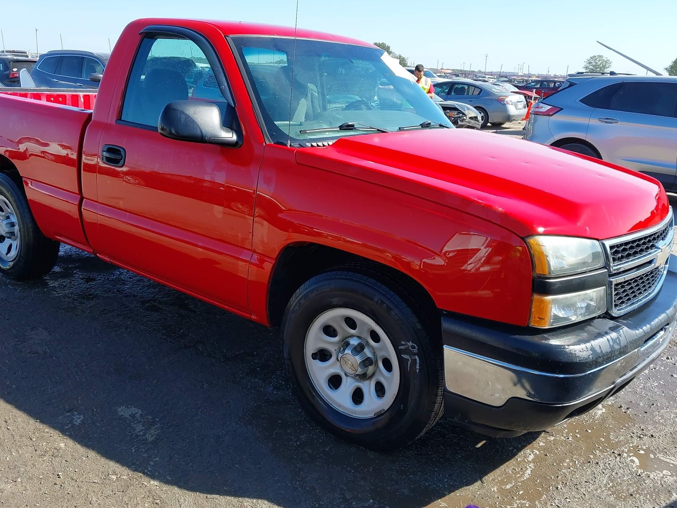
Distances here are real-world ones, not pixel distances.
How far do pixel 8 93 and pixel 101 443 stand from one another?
12.8ft

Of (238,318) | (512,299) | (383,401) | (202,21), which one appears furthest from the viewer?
(238,318)

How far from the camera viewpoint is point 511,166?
290 cm

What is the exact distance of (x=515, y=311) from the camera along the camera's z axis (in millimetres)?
2358

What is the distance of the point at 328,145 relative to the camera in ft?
9.96

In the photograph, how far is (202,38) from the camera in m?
3.33

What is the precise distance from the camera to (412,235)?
8.22 ft

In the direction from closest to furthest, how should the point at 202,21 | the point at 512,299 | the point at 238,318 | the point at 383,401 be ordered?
the point at 512,299 < the point at 383,401 < the point at 202,21 < the point at 238,318

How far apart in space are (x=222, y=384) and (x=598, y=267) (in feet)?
6.71

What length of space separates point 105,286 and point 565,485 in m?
3.60

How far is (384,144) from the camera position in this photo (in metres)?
3.07

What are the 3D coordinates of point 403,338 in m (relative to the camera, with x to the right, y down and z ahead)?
(0.27, 0.35, 2.58)

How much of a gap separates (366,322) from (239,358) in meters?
1.30

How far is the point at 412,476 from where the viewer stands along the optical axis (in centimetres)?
276

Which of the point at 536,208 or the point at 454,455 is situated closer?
the point at 536,208

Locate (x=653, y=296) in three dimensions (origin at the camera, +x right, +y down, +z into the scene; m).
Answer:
(1.49, 0.20, 2.94)

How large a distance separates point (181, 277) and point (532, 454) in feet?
6.77

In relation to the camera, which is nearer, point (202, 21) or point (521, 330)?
point (521, 330)

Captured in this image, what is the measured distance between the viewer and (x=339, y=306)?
2760mm

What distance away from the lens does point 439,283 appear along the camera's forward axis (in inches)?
97.2

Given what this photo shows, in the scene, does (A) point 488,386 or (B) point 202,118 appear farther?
(B) point 202,118

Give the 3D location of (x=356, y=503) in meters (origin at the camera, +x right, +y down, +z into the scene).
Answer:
(0.08, 1.03, 2.57)

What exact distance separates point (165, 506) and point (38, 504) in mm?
512
